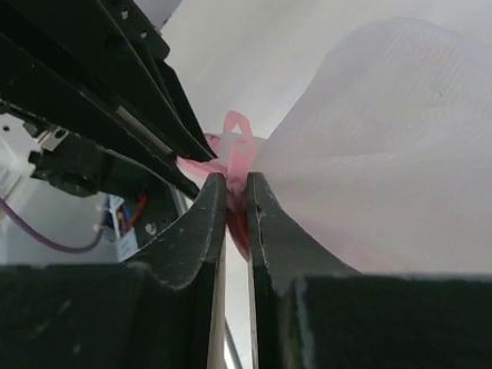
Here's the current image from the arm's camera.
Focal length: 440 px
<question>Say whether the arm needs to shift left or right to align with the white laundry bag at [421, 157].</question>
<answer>right</answer>
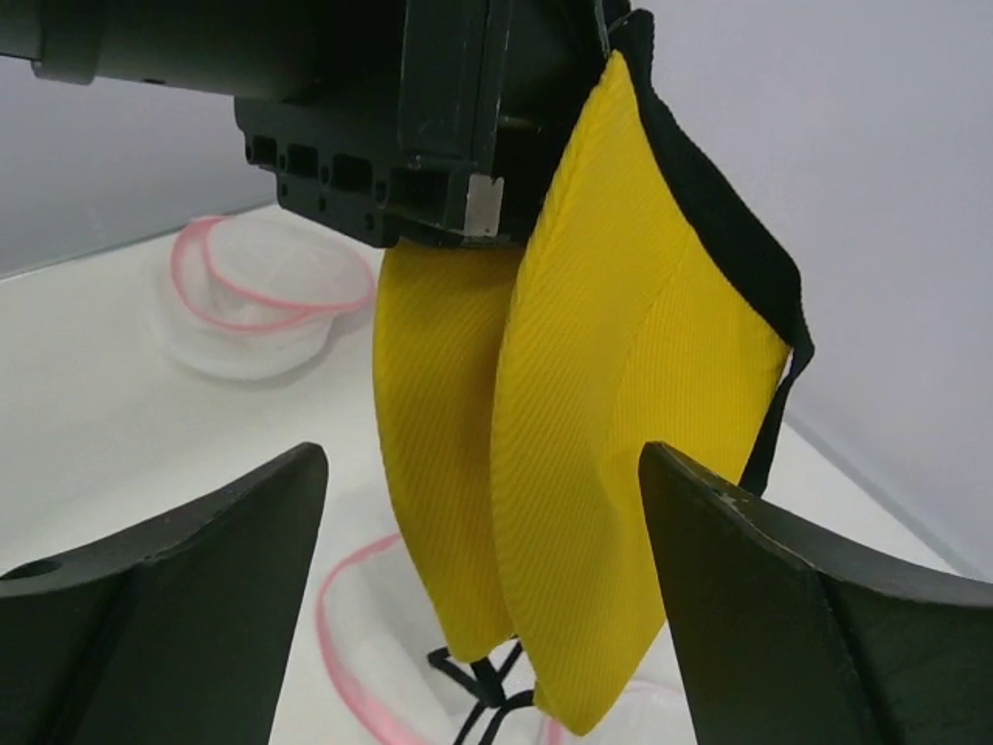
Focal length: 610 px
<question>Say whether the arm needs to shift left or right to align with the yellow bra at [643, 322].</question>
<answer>right</answer>
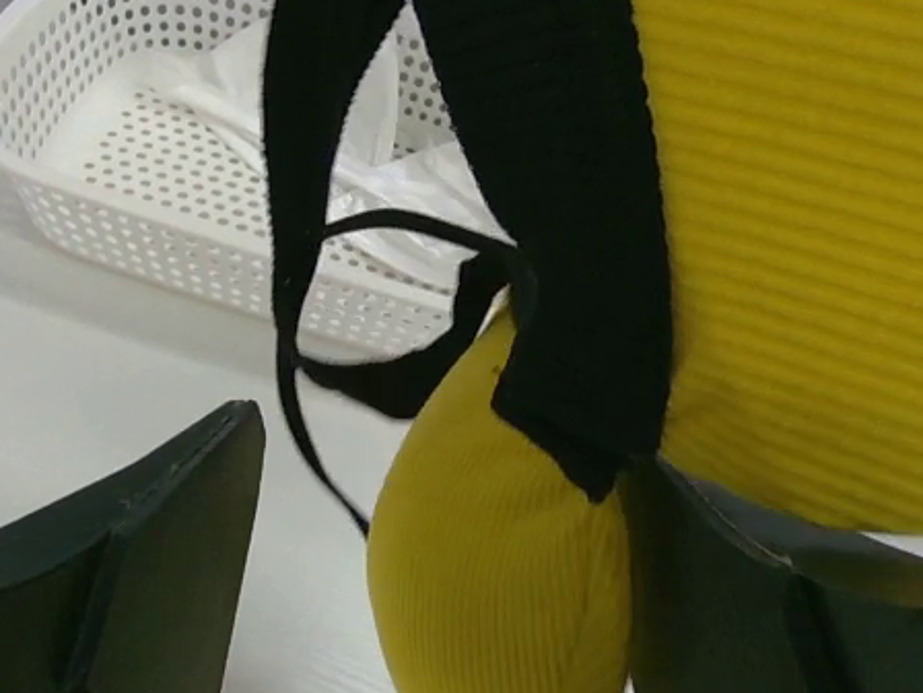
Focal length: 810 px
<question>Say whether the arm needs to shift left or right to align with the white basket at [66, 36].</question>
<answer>left</answer>
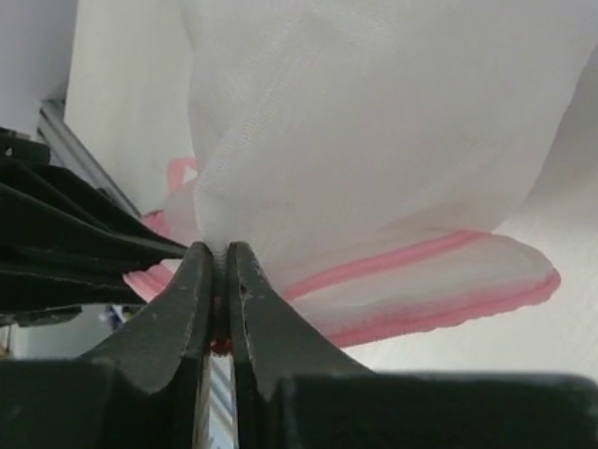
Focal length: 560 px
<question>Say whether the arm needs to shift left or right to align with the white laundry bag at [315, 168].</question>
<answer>right</answer>
